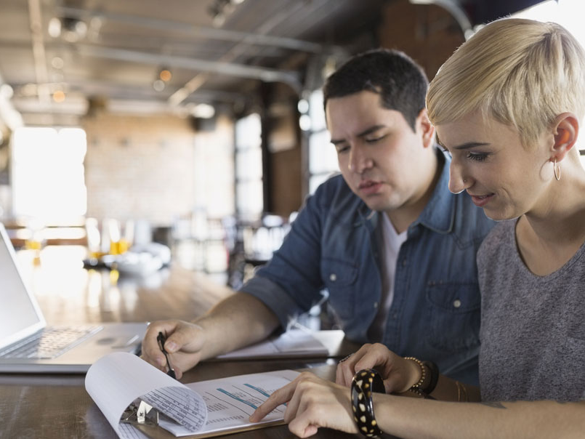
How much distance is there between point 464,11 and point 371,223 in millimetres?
3533

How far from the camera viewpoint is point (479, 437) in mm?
698

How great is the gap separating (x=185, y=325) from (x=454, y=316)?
608 millimetres

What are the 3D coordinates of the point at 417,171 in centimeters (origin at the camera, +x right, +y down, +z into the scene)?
(32, -12, 147)

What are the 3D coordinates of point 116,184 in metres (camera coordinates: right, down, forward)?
(-3.48, -0.68, 11.50)

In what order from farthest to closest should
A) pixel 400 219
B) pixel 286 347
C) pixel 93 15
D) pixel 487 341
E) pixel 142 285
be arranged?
pixel 93 15
pixel 142 285
pixel 400 219
pixel 286 347
pixel 487 341

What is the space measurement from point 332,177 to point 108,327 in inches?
30.5

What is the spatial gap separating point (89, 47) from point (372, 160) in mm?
6475

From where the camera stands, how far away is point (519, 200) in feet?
2.80

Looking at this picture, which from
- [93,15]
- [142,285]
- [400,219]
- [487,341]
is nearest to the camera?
[487,341]

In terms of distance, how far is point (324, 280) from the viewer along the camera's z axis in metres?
1.62

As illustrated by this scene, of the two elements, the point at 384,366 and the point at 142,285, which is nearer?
the point at 384,366

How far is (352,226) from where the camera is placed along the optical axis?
158 centimetres

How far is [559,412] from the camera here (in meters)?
0.69

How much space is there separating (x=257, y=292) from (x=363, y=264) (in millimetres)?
287

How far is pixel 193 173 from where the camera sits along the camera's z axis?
1195 cm

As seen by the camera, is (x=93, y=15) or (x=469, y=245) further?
(x=93, y=15)

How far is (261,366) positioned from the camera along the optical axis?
114cm

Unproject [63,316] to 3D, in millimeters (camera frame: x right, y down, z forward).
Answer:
(-629, 266, 1595)

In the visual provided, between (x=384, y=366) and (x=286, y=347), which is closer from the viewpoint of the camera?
(x=384, y=366)

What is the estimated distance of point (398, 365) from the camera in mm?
961

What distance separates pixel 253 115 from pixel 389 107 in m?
8.98

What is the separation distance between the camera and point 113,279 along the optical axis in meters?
2.40
